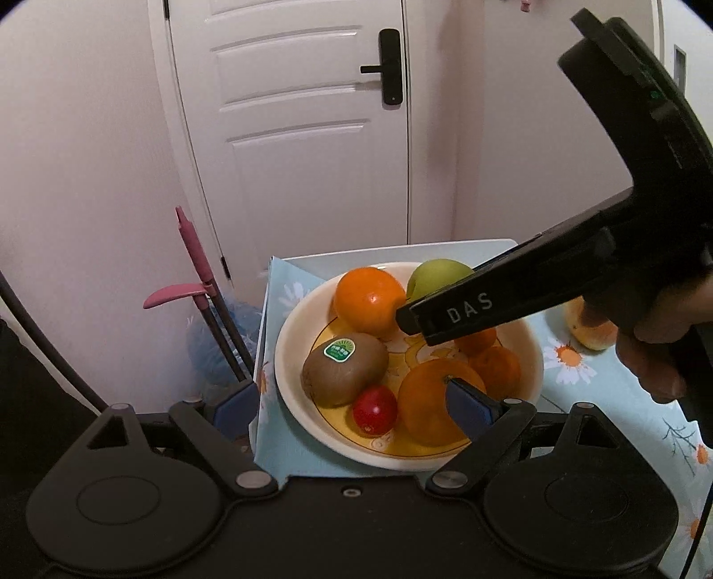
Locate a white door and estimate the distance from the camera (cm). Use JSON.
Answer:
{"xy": [290, 120], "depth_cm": 96.7}

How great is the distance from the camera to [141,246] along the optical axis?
0.774 m

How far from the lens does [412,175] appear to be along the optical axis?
113.8 centimetres

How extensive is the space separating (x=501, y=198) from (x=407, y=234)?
493 mm

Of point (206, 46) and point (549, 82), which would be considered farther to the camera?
point (206, 46)

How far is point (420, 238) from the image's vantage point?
4.351 feet

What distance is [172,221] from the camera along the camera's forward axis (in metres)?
0.972

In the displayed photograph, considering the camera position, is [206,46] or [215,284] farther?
[206,46]

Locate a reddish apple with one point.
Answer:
(588, 329)

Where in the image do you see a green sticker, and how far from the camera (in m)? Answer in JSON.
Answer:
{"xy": [339, 350], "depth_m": 0.222}

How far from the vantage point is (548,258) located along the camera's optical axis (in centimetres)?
9.1

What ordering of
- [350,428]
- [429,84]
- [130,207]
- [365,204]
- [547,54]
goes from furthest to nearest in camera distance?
[365,204], [429,84], [130,207], [547,54], [350,428]

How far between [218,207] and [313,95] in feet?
1.767

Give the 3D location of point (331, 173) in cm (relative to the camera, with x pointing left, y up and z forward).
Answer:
(7.2, 47.6, 111.0)

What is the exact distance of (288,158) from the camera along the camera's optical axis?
1.057 metres

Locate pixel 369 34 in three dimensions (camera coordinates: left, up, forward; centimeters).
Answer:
(-5.6, 86.9, 78.8)

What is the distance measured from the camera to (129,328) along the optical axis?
0.698 meters

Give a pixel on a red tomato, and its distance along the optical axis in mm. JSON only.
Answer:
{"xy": [374, 410], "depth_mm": 200}

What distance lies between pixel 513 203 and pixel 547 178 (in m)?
0.181

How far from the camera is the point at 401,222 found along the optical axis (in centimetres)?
126.7

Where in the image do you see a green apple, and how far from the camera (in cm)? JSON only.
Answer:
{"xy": [434, 278], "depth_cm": 19.9}

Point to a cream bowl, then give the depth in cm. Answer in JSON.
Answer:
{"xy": [294, 329], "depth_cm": 26.1}

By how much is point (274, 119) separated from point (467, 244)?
920mm
